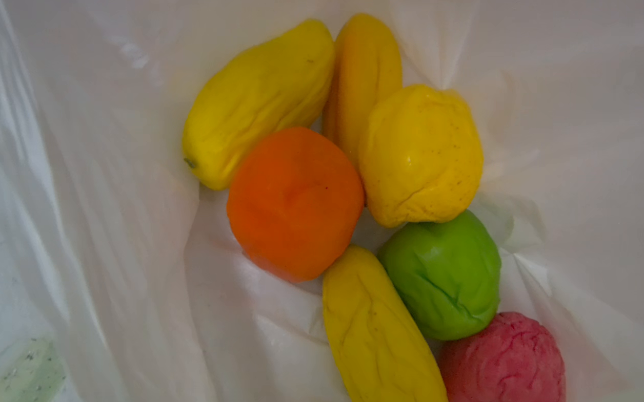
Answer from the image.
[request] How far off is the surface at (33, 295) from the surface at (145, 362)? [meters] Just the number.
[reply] 0.058
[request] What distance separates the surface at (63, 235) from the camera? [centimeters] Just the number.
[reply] 17.5
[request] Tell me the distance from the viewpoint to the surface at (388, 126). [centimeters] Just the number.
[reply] 17.6
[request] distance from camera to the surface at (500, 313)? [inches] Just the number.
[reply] 7.9
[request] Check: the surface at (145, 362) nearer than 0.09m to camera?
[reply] No
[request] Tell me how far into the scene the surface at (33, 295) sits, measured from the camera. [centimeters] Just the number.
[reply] 15.9
